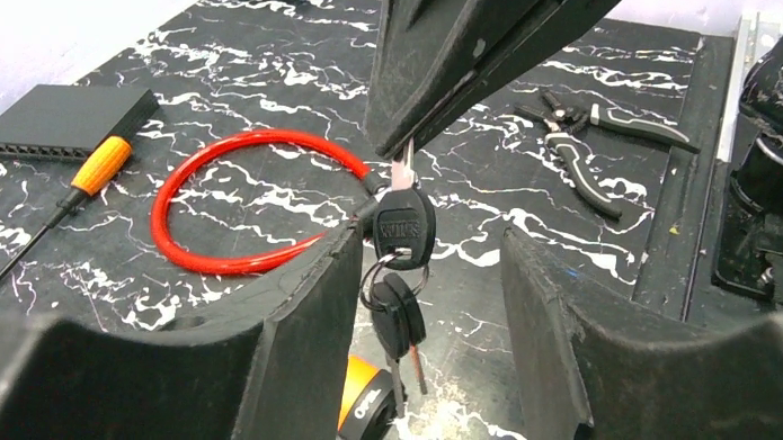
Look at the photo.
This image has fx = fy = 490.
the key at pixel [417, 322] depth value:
15.4 centimeters
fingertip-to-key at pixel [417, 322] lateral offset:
0.4 centimeters to the left
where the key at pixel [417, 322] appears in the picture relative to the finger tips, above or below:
below
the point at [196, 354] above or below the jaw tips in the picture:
below
